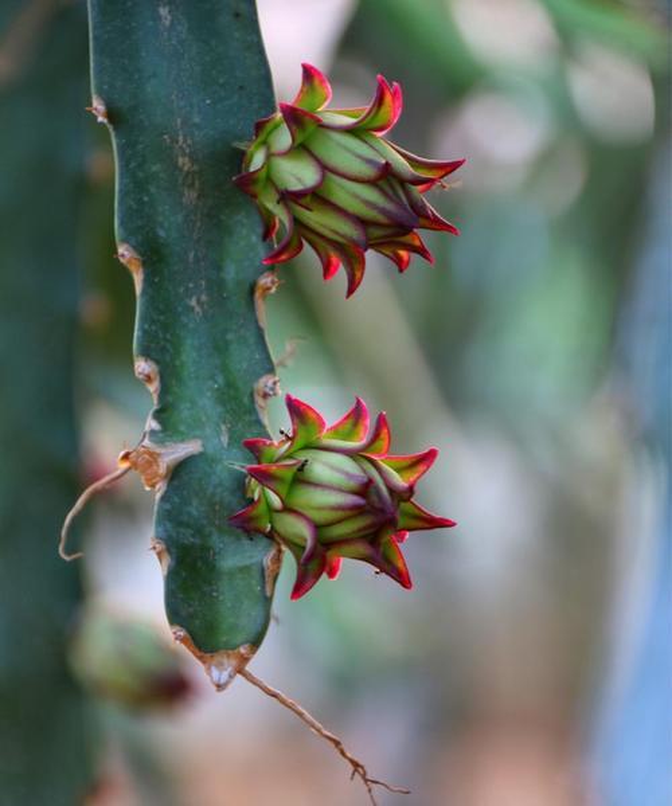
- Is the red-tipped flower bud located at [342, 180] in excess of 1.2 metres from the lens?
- no
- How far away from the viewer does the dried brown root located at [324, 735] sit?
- 52.8 centimetres
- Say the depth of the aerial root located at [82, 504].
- 54.8 centimetres
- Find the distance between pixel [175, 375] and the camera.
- 54.2 centimetres
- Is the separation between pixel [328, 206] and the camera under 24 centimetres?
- no
